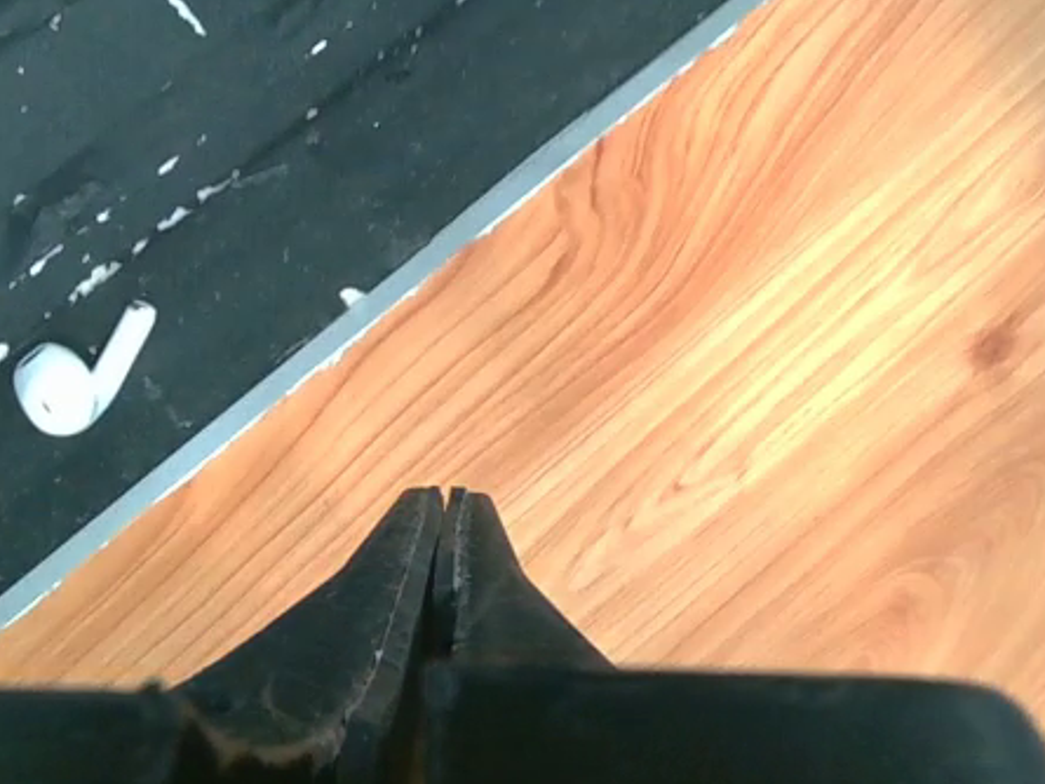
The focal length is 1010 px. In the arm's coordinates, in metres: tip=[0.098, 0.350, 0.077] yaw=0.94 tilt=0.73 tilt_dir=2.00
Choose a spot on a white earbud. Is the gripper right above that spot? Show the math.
White earbud: pixel (64, 390)
Going straight down, the gripper lands at: (322, 414)
Offset right in the image ≈ -0.048 m
Offset up in the image ≈ 0.010 m
Image right, in the arm's axes = (cos(yaw), sin(yaw)) = (cos(0.94), sin(0.94)) = (0.590, 0.808)
Image up, in the arm's axes = (-sin(yaw), cos(yaw)) = (-0.808, 0.590)
Move = offset right · image right + offset up · image up = -0.048 · (0.590, 0.808) + 0.010 · (-0.808, 0.590) = (-0.036, -0.033) m
New position = tip + move = (0.098, 0.350) + (-0.036, -0.033) = (0.062, 0.317) m
Length of the move = √((-0.036)² + (-0.033)²) = 0.049 m
Lined up (within 0.02 m)? 0.049 ≥ 0.02, so no
